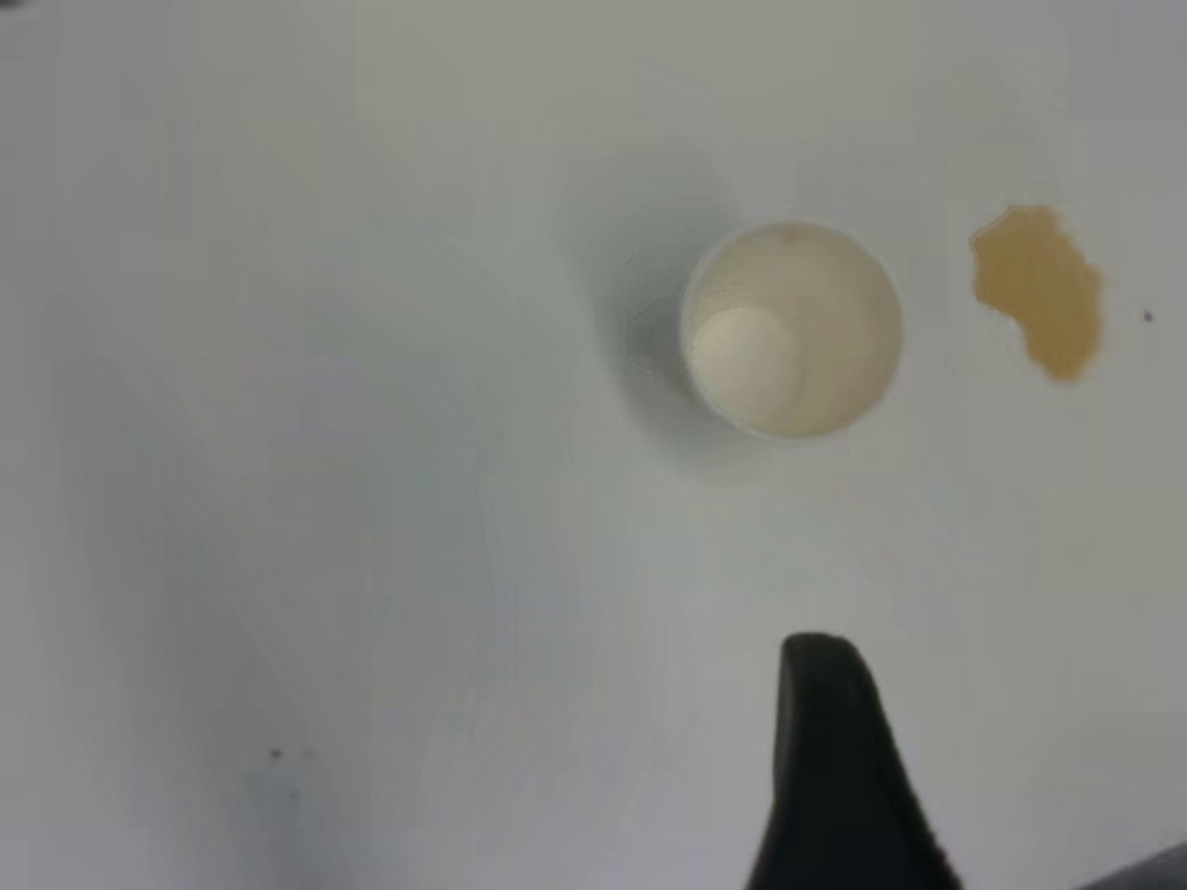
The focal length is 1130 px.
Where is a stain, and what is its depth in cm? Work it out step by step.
Location: (1035, 279)
Opposite edges: (992, 225), (1094, 353)
Size in pixels = √((1094 − 992)² + (353 − 225)²) = 164 px
Real size ≈ 8.3 cm
Distance from the camera = focal length × real size ÷ size in pixels = 1130 × 8.3 ÷ 164 = 57.2 cm
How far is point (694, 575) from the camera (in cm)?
56.3
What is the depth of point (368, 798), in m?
0.547
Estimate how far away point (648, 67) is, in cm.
57.7
